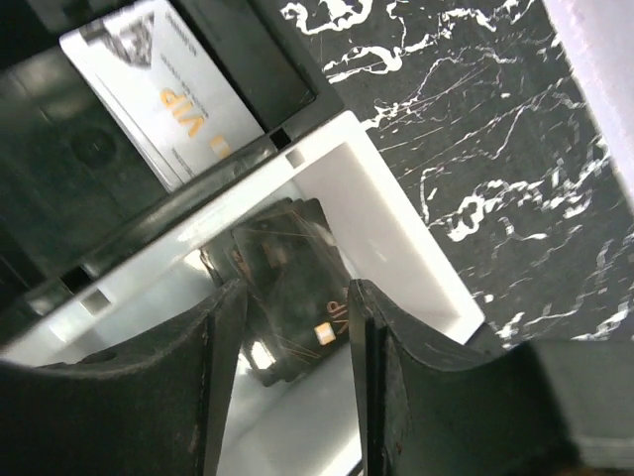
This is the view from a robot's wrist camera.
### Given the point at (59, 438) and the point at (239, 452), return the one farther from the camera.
Comparing the point at (59, 438) with the point at (239, 452), the object at greater depth is the point at (239, 452).

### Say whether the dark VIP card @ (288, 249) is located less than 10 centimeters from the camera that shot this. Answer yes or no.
No.

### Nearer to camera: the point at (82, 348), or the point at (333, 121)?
Comparing the point at (82, 348) and the point at (333, 121), the smaller distance from the camera belongs to the point at (333, 121).

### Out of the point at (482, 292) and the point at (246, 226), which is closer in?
Of the point at (482, 292) and the point at (246, 226), the one in front from the camera's view is the point at (246, 226).

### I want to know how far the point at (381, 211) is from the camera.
As far as I can tell, the point at (381, 211) is 17.9 centimeters from the camera.

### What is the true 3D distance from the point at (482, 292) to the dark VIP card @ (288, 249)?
The 3D distance between the point at (482, 292) and the dark VIP card @ (288, 249) comes to 16.1 centimeters.

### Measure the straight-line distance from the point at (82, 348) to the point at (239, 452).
The vector from the point at (82, 348) to the point at (239, 452) has a length of 9.6 centimeters.

